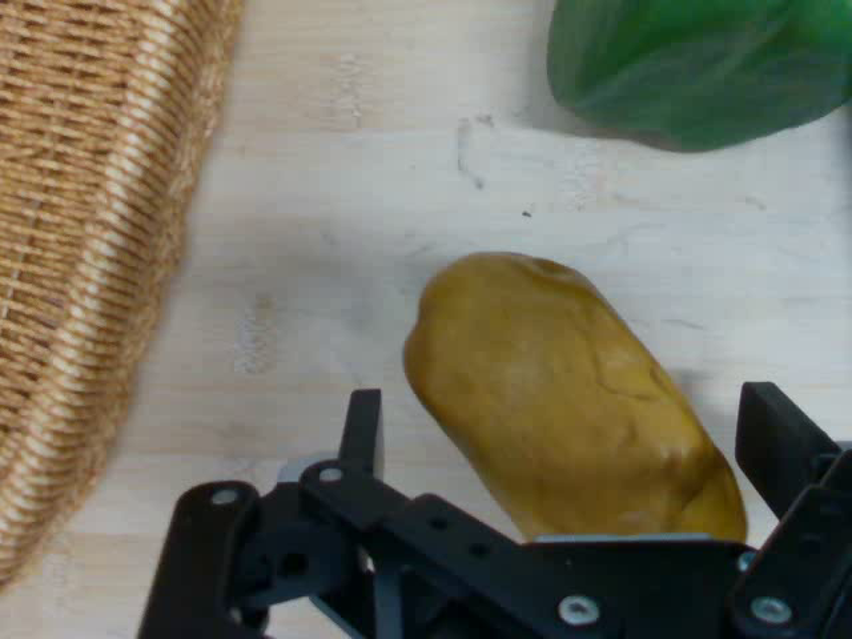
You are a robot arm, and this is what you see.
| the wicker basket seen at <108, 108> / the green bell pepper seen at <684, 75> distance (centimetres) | 16 |
